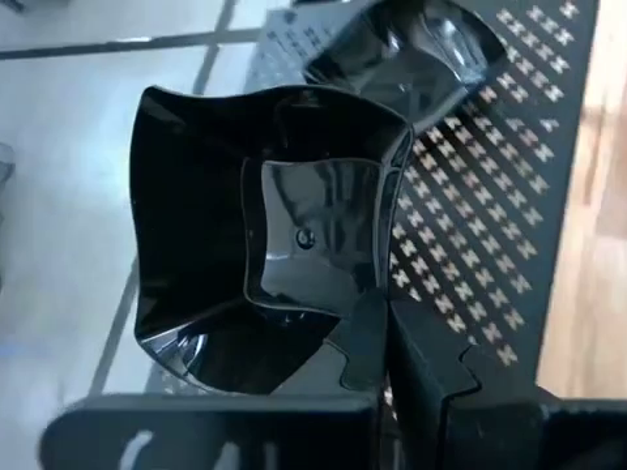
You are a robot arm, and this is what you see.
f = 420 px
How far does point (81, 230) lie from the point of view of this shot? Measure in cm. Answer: About 200.7cm
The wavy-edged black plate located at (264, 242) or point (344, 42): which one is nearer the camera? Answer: The wavy-edged black plate located at (264, 242)
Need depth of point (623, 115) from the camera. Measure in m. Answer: About 0.298m
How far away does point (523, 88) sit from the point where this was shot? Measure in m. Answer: About 0.205m
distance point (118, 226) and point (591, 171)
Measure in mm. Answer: About 1900mm
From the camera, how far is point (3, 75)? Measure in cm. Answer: About 284.3cm
